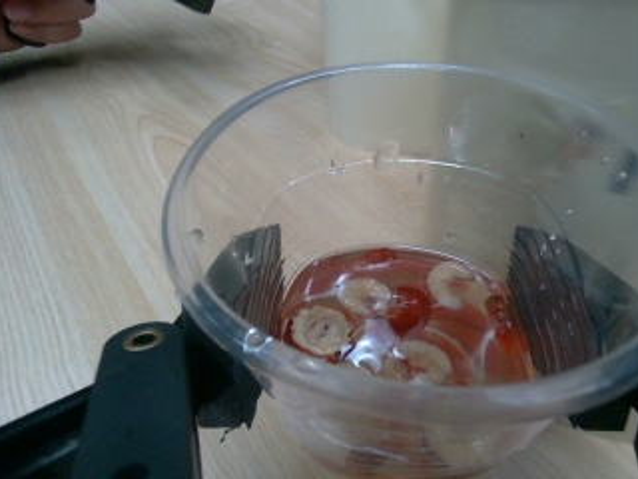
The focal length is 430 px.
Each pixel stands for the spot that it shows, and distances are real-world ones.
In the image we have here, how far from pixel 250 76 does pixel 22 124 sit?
146 mm

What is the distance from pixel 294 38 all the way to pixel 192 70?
92mm

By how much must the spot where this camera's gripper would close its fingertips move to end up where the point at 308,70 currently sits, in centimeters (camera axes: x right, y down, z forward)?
(-2.5, -13.1, 20.9)

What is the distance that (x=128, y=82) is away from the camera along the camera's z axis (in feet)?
1.04

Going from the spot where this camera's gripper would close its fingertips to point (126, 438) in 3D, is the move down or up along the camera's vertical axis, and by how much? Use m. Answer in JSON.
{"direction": "down", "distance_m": 0.018}

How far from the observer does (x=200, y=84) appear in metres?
0.31

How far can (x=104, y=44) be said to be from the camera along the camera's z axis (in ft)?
1.21

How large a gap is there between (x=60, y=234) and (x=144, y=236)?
40mm

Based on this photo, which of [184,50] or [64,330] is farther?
[184,50]

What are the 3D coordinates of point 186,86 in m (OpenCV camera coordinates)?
(-0.092, -0.106, 0.309)

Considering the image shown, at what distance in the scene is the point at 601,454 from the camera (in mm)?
126

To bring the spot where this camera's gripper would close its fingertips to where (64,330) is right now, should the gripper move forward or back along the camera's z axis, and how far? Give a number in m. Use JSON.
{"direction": "forward", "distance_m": 0.061}

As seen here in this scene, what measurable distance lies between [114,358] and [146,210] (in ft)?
0.54

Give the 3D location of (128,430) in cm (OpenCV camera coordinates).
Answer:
(-2.3, 2.4, 5.5)

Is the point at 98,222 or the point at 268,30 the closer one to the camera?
the point at 98,222

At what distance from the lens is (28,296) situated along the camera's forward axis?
0.18 m

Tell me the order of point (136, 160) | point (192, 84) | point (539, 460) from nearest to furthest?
1. point (539, 460)
2. point (136, 160)
3. point (192, 84)

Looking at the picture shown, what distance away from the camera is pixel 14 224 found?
0.22 m

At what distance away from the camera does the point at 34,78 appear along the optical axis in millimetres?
328

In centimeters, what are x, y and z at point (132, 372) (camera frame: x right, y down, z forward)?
(-2.7, 1.9, 6.4)

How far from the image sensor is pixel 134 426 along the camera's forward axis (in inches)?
2.19

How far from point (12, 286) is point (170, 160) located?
0.318 feet

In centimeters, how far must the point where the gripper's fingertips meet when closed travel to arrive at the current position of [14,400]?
13.5

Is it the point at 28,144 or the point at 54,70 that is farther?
the point at 54,70

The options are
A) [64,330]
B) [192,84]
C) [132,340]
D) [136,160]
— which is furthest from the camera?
[192,84]

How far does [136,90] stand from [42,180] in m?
0.10

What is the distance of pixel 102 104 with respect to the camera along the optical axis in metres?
0.30
